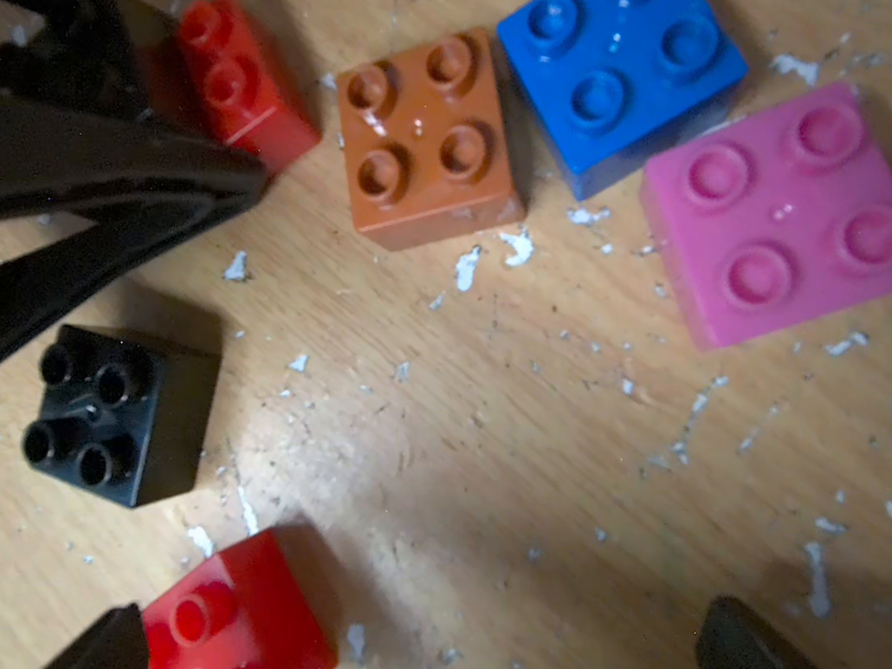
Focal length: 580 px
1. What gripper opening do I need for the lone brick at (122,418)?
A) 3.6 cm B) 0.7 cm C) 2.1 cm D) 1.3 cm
A
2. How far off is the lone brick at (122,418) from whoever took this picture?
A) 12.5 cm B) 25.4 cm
A
